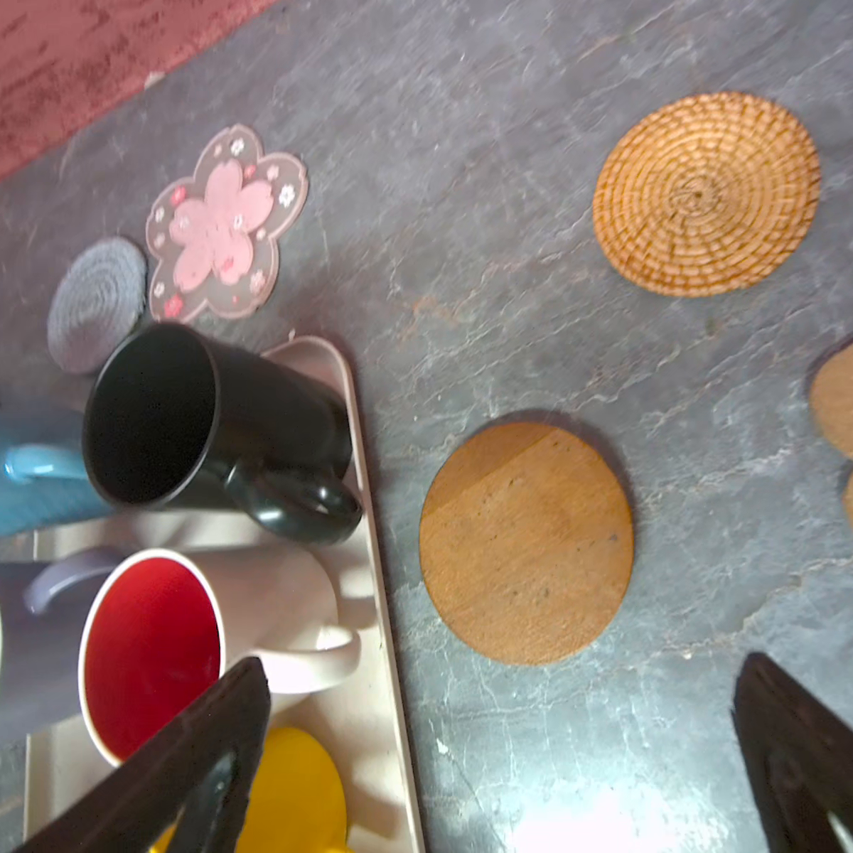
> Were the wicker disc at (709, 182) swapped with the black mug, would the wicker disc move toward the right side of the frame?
no
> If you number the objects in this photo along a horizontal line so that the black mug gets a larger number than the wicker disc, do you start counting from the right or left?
right
